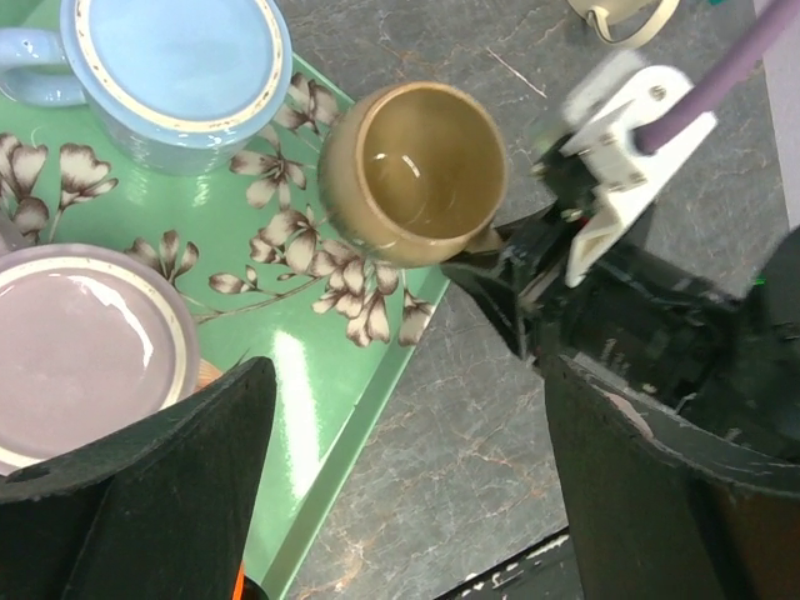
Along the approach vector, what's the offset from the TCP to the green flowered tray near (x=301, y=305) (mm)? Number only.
147

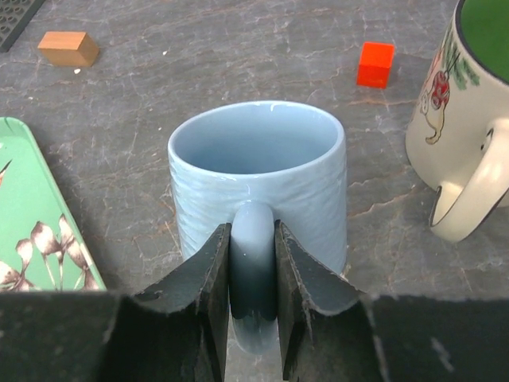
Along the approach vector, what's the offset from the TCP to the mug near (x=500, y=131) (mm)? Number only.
42

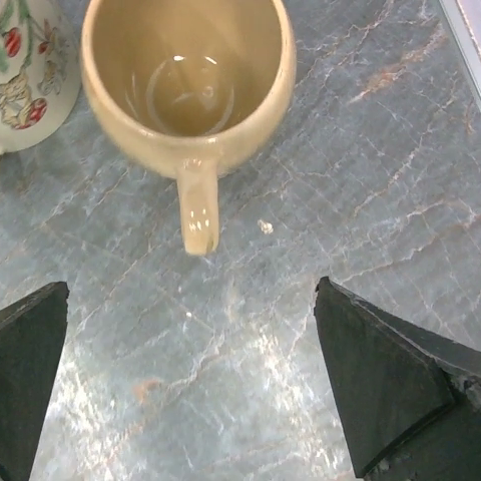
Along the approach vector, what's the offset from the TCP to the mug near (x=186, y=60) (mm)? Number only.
164

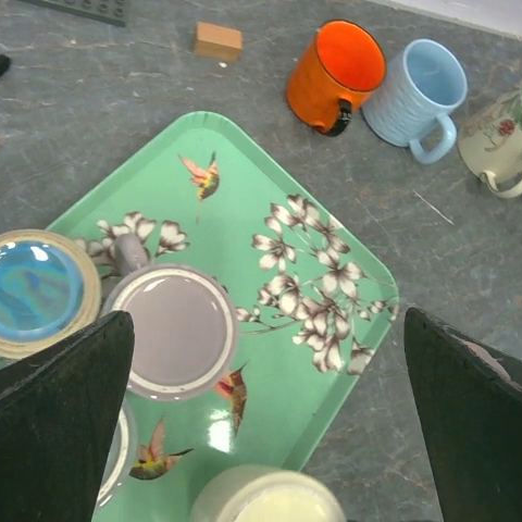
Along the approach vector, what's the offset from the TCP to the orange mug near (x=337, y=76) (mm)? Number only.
401

